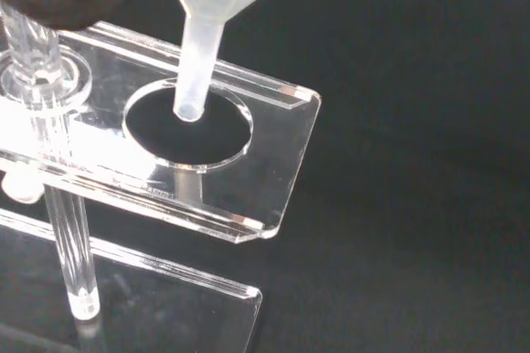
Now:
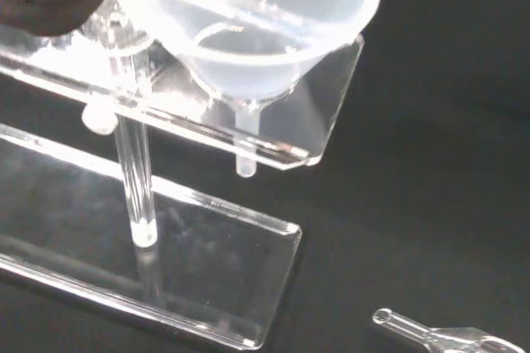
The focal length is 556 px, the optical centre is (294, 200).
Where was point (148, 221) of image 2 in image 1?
[89, 291]
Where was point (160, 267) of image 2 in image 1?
[104, 341]
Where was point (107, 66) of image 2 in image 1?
[33, 127]
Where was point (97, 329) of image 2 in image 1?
out of view
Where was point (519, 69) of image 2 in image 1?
[479, 117]
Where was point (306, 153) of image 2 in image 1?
[261, 224]
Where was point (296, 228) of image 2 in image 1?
[256, 291]
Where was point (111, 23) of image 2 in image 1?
[37, 80]
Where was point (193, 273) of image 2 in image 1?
[141, 348]
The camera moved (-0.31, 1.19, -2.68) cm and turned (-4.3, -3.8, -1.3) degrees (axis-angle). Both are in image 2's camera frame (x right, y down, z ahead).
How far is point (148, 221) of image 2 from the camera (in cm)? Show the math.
Match in image 1: (89, 291)
Lens distortion: small
With the camera's turn undone = (89, 291) rotated by (4.3, 3.8, 1.3) degrees = (130, 243)
Parallax in y = 243 - 221 = 22 px
Pixels from centre = 243 - 200 = 43 px
Depth = (focal length * move down - pixels from centre * move ahead) / parallax = (556 * 1.19 - 43 * (-2.68)) / 22 = (661.64 - (-115.24)) / 22 = 776.88 / 22 = 35.3 cm
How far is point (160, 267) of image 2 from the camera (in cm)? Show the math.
Match in image 1: (104, 341)
Lens distortion: small
With the camera's turn undone = (104, 341) rotated by (4.3, 3.8, 1.3) degrees = (144, 291)
Parallax in y = 291 - 267 = 24 px
Pixels from centre = 291 - 200 = 91 px
Depth = (focal length * move down - pixels from centre * move ahead) / parallax = (556 * 1.19 - 91 * (-2.68)) / 24 = (661.64 - (-243.88)) / 24 = 905.52 / 24 = 37.7 cm
